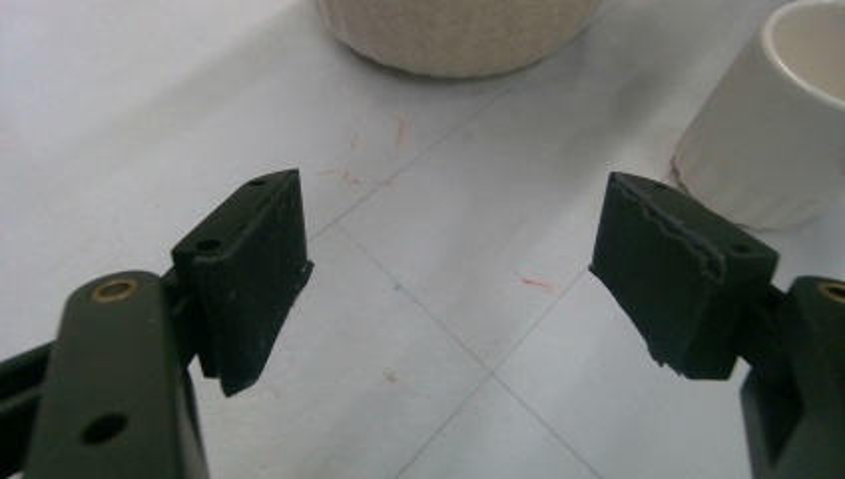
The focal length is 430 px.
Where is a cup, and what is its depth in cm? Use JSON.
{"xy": [774, 120], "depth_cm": 14.9}
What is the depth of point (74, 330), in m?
0.06
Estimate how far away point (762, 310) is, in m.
0.07
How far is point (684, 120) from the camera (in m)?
0.22
